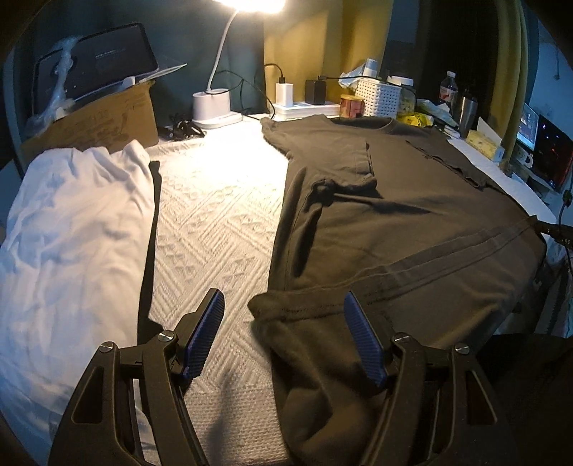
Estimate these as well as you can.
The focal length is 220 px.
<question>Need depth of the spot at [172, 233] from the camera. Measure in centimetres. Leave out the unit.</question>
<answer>18.2</answer>
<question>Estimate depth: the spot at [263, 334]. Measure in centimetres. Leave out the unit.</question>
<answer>12.4</answer>
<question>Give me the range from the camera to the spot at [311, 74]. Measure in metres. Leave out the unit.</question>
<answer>0.432</answer>
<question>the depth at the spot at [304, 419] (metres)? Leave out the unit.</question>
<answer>0.087</answer>
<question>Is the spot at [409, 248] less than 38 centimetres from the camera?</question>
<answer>Yes</answer>
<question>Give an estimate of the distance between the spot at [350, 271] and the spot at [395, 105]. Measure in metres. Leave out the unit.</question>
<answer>0.508</answer>
